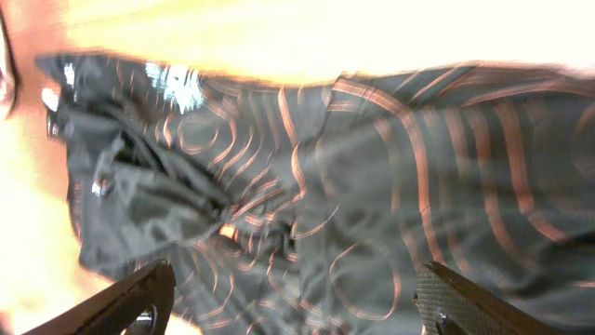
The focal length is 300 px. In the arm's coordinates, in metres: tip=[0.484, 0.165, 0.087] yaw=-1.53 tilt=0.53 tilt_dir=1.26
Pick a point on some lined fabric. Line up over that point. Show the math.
Lined fabric: pixel (368, 176)
Going straight down, the gripper lands at: (368, 198)
Gap right in the image ~ 0.000 m
Gap up in the image ~ 0.013 m
Image right, in the arm's axes = (cos(yaw), sin(yaw)) = (cos(-1.53), sin(-1.53)) = (0.041, -0.999)
Image up, in the arm's axes = (-sin(yaw), cos(yaw)) = (0.999, 0.041)
Move = gap right * image right + gap up * image up = 0.000 * (0.041, -0.999) + 0.013 * (0.999, 0.041) = (0.013, 0.001) m
New position = tip + move = (0.484, 0.165) + (0.013, 0.001) = (0.497, 0.166) m
Length of the move = sqrt(0.013**2 + 0.001**2) = 0.013 m
Lined up already (within 0.02 m)? 0.013 < 0.02, so yes
